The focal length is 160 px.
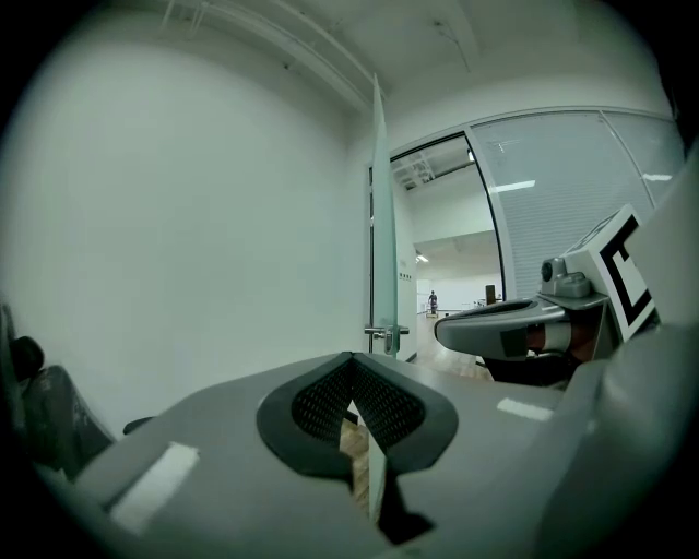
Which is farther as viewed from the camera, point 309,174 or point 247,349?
point 309,174

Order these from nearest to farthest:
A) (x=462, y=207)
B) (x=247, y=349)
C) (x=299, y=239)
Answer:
1. (x=247, y=349)
2. (x=299, y=239)
3. (x=462, y=207)

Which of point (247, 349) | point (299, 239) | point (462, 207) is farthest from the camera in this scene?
point (462, 207)

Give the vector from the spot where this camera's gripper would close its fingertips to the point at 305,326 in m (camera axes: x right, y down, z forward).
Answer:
(-0.293, 0.267, 0.901)

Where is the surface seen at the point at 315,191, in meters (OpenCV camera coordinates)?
(-0.257, -0.635, 1.128)

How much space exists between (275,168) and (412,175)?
2294mm

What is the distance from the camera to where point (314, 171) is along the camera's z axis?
1124 millimetres

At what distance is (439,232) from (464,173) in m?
1.108

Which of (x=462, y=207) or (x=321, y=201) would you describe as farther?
(x=462, y=207)

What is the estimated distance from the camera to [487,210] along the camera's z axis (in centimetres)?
190.0

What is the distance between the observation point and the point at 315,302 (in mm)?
1084

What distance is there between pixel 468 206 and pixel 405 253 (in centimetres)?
124.1

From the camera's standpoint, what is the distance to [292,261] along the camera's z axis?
0.969 metres

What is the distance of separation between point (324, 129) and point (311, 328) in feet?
5.686

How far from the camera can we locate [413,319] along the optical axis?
2.514 m

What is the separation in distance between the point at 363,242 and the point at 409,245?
1.535m

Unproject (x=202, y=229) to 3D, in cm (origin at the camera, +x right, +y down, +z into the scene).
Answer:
(-68.0, -21.9, 59.7)

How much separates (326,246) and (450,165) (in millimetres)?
2555

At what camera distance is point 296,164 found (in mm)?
1006

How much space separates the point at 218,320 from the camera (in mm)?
639

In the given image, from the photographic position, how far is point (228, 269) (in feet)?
2.271

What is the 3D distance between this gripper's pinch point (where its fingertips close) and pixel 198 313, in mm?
826

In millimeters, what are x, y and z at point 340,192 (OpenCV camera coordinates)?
(-83, -733, 1334)

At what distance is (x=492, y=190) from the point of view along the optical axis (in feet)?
2.304

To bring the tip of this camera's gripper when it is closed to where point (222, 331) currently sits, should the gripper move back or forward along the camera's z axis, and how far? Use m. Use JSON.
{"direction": "forward", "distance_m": 0.534}

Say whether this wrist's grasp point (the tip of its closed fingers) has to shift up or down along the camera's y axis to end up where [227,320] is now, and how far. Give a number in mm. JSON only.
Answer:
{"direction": "down", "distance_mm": 155}

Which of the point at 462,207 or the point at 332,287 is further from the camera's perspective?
the point at 462,207
